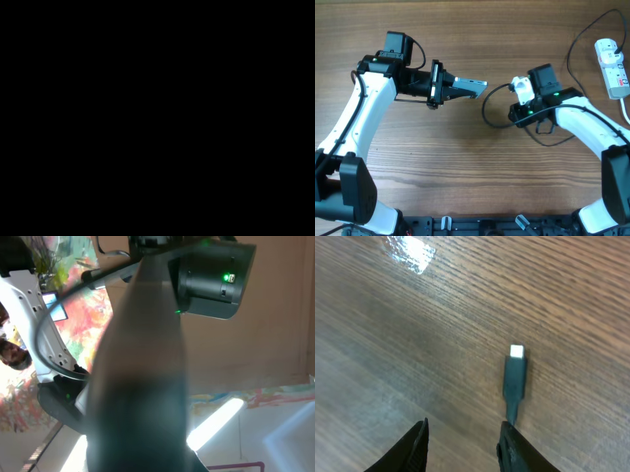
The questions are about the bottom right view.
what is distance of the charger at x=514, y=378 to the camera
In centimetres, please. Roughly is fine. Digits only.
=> 12
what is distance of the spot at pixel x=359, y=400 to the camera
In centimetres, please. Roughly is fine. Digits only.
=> 15
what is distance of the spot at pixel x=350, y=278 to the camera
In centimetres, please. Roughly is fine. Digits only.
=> 14
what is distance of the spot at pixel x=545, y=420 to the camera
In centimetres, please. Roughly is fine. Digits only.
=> 12
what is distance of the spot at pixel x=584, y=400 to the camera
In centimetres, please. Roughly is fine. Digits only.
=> 12
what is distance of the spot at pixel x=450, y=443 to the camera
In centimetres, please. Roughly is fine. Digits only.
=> 13
